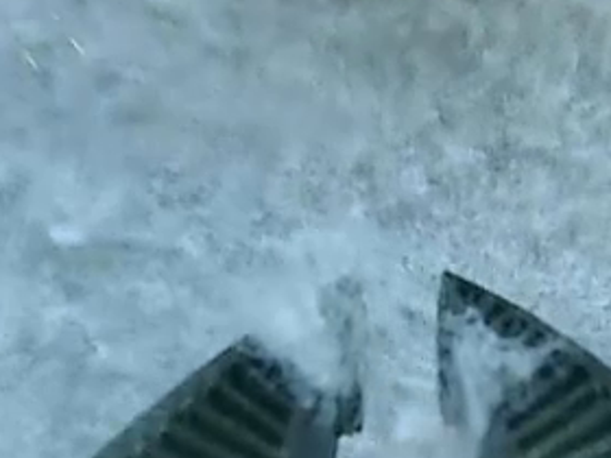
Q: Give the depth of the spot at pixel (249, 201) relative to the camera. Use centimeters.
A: 16.7 cm
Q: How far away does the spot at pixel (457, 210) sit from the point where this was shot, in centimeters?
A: 15.9 cm
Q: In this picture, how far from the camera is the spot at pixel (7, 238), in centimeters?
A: 17.7 cm
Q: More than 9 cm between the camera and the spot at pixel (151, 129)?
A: Yes
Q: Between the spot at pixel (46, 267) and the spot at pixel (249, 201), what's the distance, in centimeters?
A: 3.7 cm
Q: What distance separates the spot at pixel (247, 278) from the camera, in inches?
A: 6.6 in
